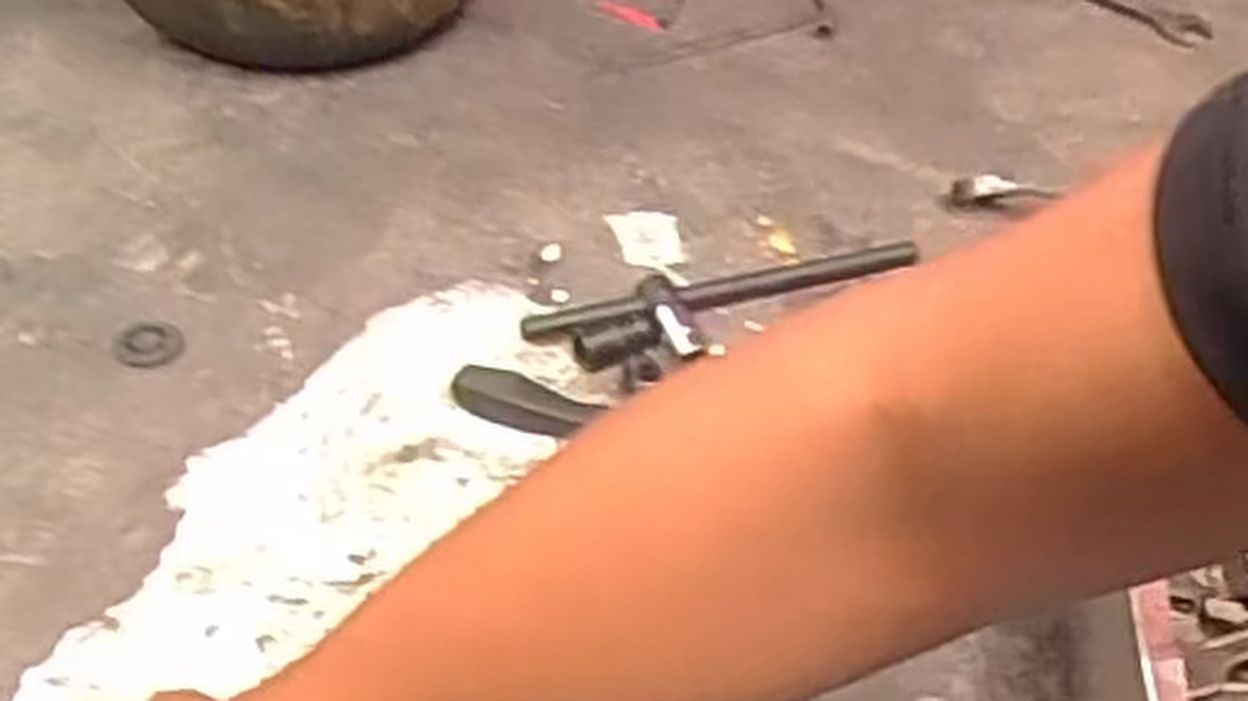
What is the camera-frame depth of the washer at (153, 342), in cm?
74.8
